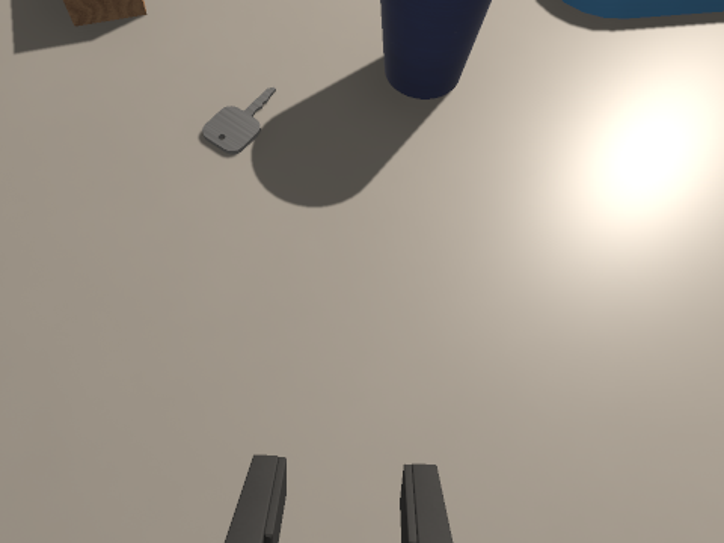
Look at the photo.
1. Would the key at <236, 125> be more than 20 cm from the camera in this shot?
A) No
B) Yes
B
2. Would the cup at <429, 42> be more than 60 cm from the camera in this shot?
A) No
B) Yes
A
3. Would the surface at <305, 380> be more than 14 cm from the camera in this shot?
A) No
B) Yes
B
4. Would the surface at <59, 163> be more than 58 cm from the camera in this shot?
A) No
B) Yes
A
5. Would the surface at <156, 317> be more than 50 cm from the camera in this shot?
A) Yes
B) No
B
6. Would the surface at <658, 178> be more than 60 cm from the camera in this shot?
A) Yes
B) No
B
